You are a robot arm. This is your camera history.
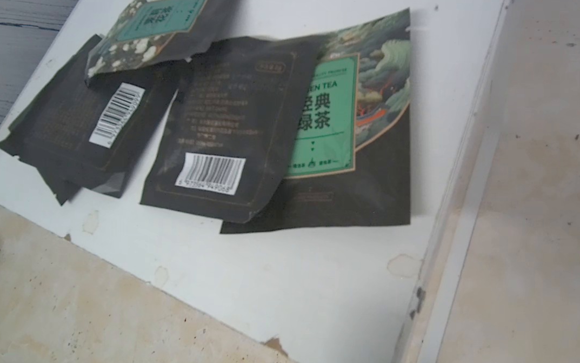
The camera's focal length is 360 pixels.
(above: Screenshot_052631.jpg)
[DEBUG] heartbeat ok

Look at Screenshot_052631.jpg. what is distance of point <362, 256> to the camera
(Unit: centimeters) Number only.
12.4

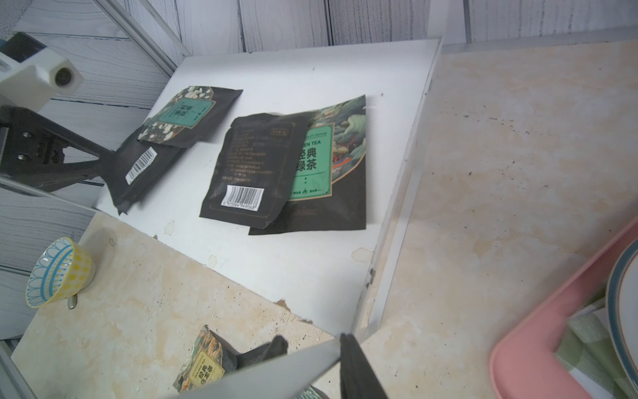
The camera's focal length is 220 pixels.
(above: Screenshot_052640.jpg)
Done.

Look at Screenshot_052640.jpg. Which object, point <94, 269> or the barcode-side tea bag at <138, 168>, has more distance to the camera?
point <94, 269>

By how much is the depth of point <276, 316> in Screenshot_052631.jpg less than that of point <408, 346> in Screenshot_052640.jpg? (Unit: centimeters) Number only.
10.5

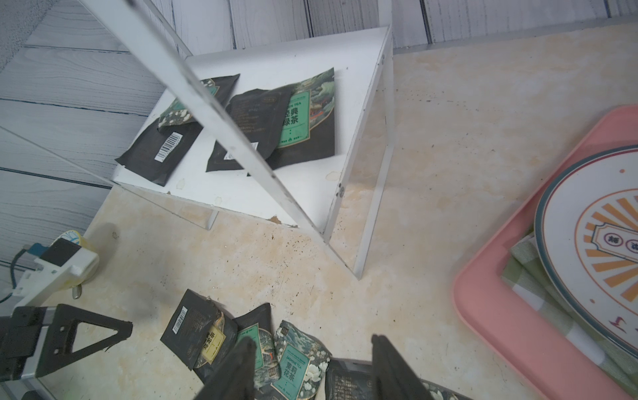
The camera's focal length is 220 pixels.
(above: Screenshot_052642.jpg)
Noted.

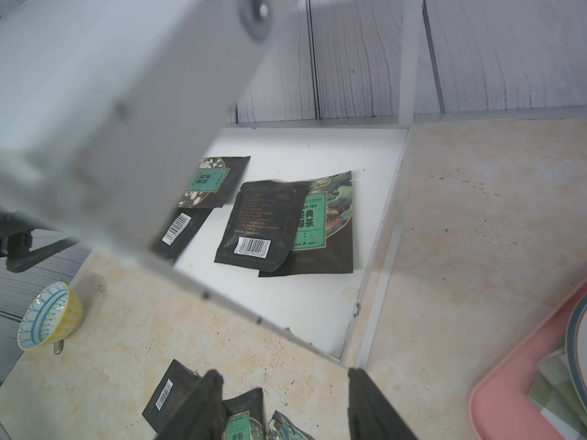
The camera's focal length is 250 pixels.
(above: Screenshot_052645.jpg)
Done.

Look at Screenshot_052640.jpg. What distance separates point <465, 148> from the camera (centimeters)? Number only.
28.5

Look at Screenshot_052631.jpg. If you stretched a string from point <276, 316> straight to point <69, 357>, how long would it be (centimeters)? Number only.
36.1

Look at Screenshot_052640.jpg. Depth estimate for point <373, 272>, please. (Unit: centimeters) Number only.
12.1

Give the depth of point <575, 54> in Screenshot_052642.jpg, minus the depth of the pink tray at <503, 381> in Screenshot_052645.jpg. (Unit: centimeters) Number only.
6.1

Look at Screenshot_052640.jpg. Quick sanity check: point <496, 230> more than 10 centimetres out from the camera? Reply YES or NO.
YES.

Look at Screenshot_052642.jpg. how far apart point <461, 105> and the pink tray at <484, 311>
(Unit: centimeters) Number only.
26.5

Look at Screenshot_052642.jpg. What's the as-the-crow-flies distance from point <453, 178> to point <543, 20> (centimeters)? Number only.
29.0

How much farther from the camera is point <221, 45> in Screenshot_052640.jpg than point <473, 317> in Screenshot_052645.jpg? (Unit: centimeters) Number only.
23.7

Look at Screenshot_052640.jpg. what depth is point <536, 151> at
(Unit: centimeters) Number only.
25.6

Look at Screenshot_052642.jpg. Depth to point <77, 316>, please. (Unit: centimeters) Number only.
26.2

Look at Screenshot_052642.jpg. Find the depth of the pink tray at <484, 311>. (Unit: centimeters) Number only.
23.1

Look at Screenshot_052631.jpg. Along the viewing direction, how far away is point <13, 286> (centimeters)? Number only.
46.7

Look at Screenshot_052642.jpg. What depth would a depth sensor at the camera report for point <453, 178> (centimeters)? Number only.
29.4

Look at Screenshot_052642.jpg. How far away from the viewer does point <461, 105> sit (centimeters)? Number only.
33.0

